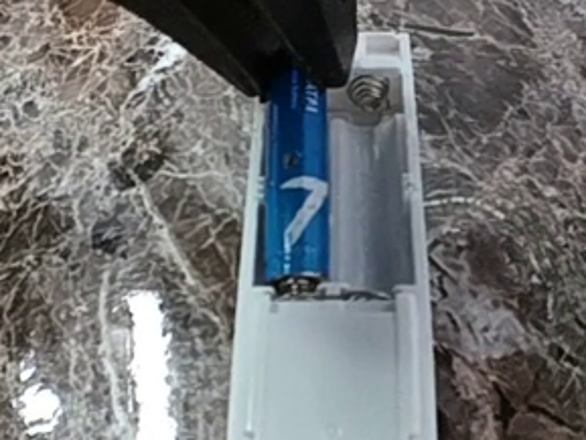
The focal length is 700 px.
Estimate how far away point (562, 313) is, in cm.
12.1
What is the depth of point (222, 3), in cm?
9.9
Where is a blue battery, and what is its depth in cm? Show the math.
Location: (297, 163)
Edge pixels: (264, 181), (329, 181)
Span in the image = 329 - 264 = 65 px
True span ≈ 1.1 cm
Depth = focal length · true span / span in the image = 700 · 1.1 / 65 = 11.8 cm
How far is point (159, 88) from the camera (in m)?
0.161
